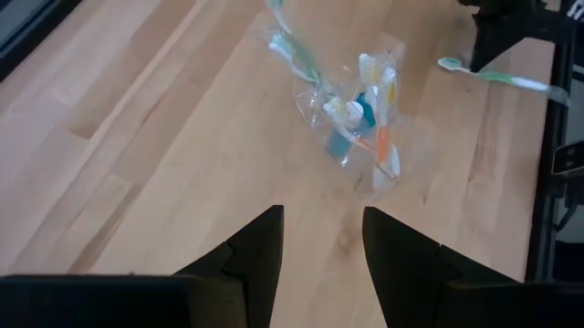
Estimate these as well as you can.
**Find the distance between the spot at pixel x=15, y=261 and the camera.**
~31.5 cm.

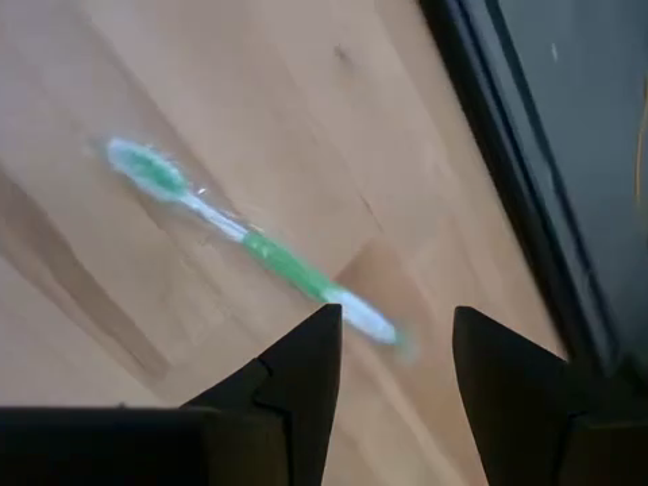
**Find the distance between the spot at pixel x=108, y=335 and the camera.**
~18.1 cm.

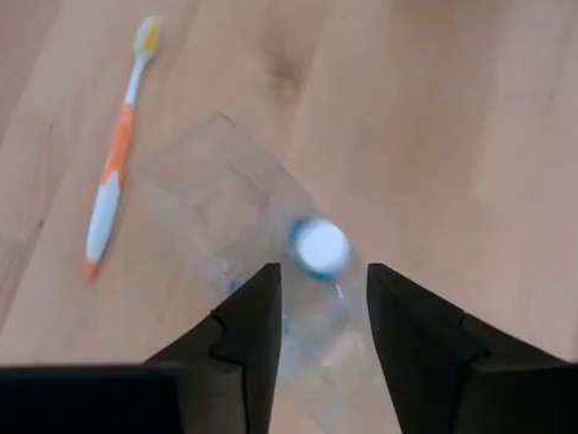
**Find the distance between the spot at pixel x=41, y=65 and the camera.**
~27.9 cm.

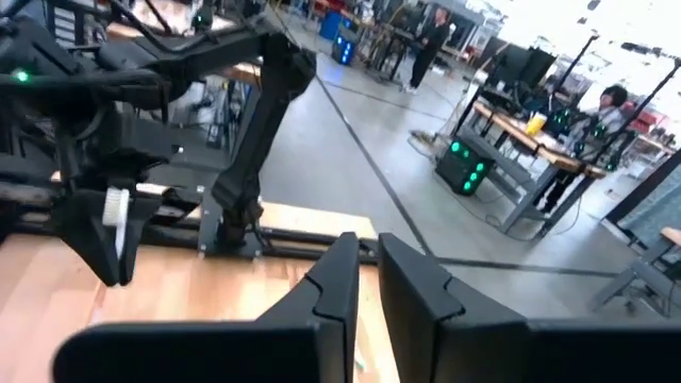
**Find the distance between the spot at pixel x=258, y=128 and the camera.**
~58.9 cm.

